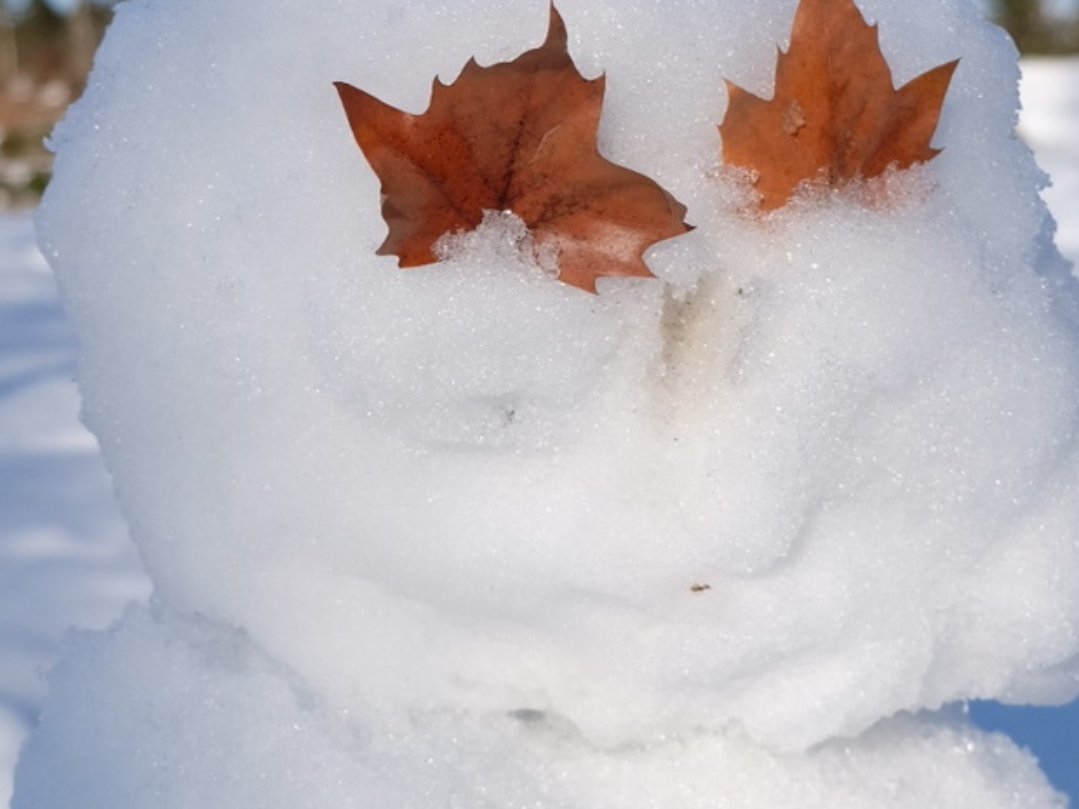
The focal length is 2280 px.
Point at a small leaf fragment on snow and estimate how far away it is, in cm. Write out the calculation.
Position in the image: (512, 167)
Edge pixels: (343, 110), (686, 218)
Apparent size = sqrt((686 - 343)^2 + (218 - 110)^2) = 360 px
True size: about 8.5 cm
Distance from the camera = focal length * true size / apparent size = 2280 * 8.5 / 360 = 53.8 cm
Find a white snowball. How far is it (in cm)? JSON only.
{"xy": [566, 421], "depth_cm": 55.8}
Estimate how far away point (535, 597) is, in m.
0.57
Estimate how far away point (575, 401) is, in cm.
55.5
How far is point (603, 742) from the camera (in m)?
0.60
